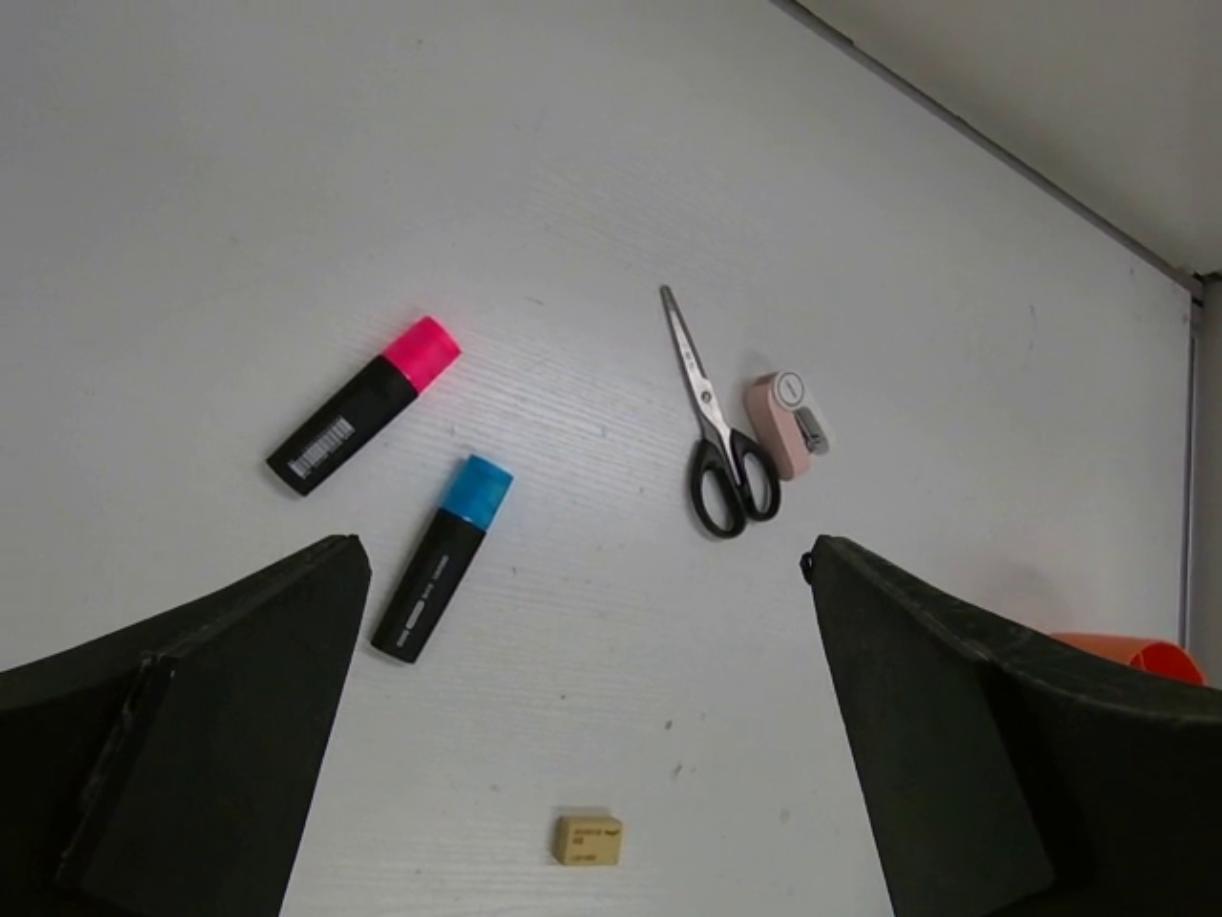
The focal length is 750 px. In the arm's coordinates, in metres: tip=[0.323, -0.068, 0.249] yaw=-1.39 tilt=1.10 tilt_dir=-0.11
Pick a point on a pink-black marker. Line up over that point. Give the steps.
Pink-black marker: pixel (392, 381)
Where the gripper would land: (367, 562)
Gap right in the picture ~ 0.005 m
Gap up in the picture ~ 0.085 m
Picture right, in the arm's axes = (cos(yaw), sin(yaw)) = (cos(-1.39), sin(-1.39)) = (0.180, -0.984)
Picture up, in the arm's axes = (-sin(yaw), cos(yaw)) = (0.984, 0.180)
Move = gap right * picture right + gap up * picture up = 0.005 * (0.180, -0.984) + 0.085 * (0.984, 0.180) = (0.085, 0.010) m
New position = tip + move = (0.323, -0.068) + (0.085, 0.010) = (0.408, -0.058) m
Distance to move = sqrt(0.085**2 + 0.010**2) = 0.086 m
Already lined up (within 0.02 m)? 0.086 >= 0.02, so no
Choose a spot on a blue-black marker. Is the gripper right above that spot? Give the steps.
Blue-black marker: pixel (461, 524)
Where the gripper would land: (367, 562)
Gap right in the picture ~ 0.041 m
Gap up in the picture ~ 0.019 m
Picture right, in the arm's axes = (cos(yaw), sin(yaw)) = (cos(-1.39), sin(-1.39)) = (0.180, -0.984)
Picture up, in the arm's axes = (-sin(yaw), cos(yaw)) = (0.984, 0.180)
Move = gap right * picture right + gap up * picture up = 0.041 * (0.180, -0.984) + 0.019 * (0.984, 0.180) = (0.026, -0.037) m
New position = tip + move = (0.323, -0.068) + (0.026, -0.037) = (0.349, -0.105) m
Distance to move = sqrt(0.026**2 + (-0.037)**2) = 0.045 m
Lined up (within 0.02 m)? 0.045 >= 0.02, so no
